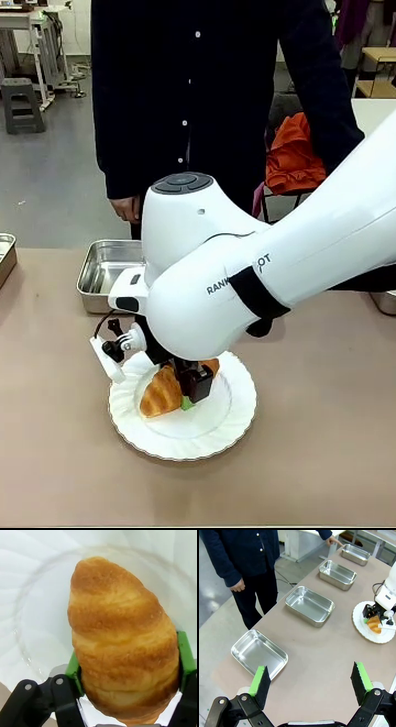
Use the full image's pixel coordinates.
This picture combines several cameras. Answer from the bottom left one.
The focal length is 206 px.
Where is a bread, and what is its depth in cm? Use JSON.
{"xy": [120, 643], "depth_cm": 9.4}
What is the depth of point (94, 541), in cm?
10.0
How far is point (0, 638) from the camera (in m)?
0.131
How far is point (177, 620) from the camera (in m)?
0.122
